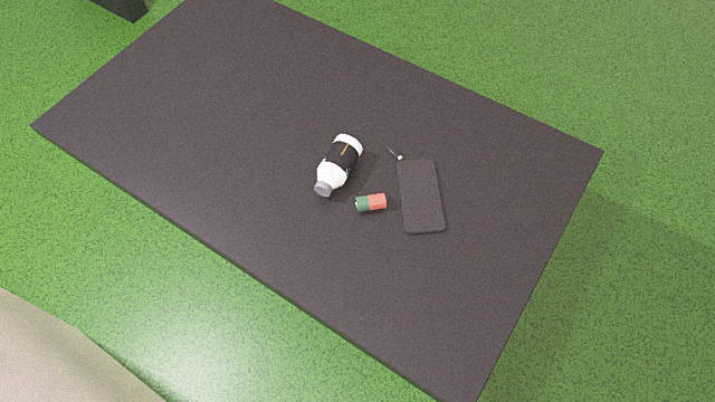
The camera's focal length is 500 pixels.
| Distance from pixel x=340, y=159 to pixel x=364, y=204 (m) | 0.090 m |
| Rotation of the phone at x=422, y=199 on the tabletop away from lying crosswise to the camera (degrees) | 86° |
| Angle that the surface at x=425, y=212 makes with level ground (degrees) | 0° |
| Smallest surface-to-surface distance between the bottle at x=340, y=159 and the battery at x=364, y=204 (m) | 0.033 m |
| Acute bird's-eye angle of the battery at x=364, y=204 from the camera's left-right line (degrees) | 9° |
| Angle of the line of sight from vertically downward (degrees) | 30° |
